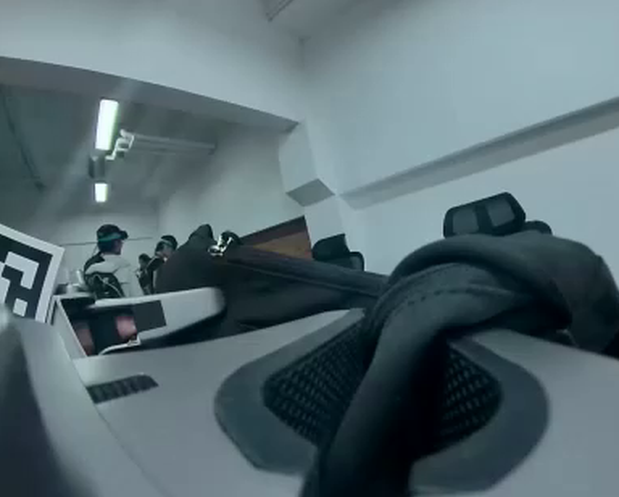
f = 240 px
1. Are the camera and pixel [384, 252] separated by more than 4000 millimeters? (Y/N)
N
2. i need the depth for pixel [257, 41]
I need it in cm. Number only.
156.5
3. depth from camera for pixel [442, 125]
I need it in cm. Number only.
117.5
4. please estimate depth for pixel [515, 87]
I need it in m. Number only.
0.814
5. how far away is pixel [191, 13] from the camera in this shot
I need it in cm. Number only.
121.2
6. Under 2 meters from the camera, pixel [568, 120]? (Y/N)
Y
